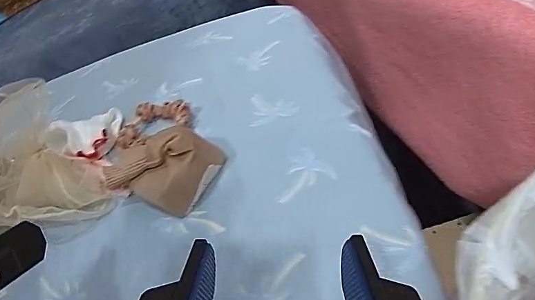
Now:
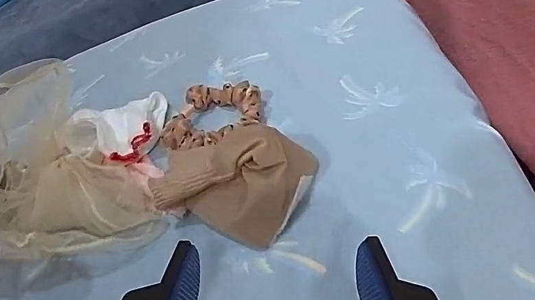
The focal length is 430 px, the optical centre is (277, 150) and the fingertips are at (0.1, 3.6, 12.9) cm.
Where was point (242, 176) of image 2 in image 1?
[166, 162]
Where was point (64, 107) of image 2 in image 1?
[44, 117]
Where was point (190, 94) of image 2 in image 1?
[139, 109]
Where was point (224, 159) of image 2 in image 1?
[153, 149]
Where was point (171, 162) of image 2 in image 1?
[121, 157]
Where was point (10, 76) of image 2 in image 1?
[7, 88]
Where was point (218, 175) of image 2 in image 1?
[149, 161]
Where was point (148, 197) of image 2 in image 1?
[103, 181]
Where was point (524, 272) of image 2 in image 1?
[372, 230]
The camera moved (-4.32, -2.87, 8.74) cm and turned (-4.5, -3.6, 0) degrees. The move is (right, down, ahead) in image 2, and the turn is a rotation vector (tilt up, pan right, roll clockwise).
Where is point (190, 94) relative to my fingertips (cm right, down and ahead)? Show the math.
In image 1: (139, 109)
Lens distortion: too large to triangulate
Estimated depth ≈ 31.3 cm
Right of the camera ≈ -6.5 cm
Down from the camera ≈ -4.2 cm
Offset = (right, down, depth) - fingertips = (-6.5, -4.2, 31.3) - (0.1, 3.6, 12.9) = (-6.6, -7.8, 18.4) cm
Would closing now pinch that exact spot? no
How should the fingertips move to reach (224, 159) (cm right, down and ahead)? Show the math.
In image 1: (153, 149)
Lens distortion: small
Corrected for the turn = (153, 149) rotated by (4.5, 3.6, 0) degrees = (181, 115)
Shift in y = 115 - 159 = -44 px
Pixels from centre = 115 - 150 = -35 px
Depth = (focal length × move down - pixels from centre × move ahead) / shift = (430 × (-2.87) - (-35) × 8.74) / (-44) = (-1234.1 - (-305.9)) / (-44) = -928.2 / (-44) = 21.1 cm
Right of the camera = (x - centre x) × depth / focal length = (224 - 277) × 21.1 / 430 = -2.6 cm
Down from the camera = (y - centre y) × depth / focal length = (159 - 150) × 21.1 / 430 = 0.4 cm
Offset = (right, down, depth) - fingertips = (-2.6, 0.4, 21.1) - (0.1, 3.6, 12.9) = (-2.7, -3.2, 8.2) cm
Would closing now pinch that exact spot? no
